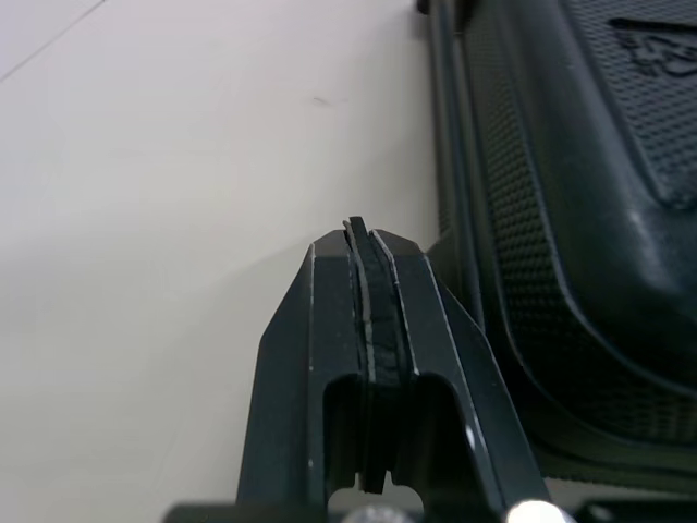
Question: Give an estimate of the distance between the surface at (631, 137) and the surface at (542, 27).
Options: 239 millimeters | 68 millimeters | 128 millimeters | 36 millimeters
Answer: 36 millimeters

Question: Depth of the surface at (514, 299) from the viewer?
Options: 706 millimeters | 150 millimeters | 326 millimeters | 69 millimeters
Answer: 69 millimeters

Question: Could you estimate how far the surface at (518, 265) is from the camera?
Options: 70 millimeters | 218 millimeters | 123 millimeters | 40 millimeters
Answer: 70 millimeters

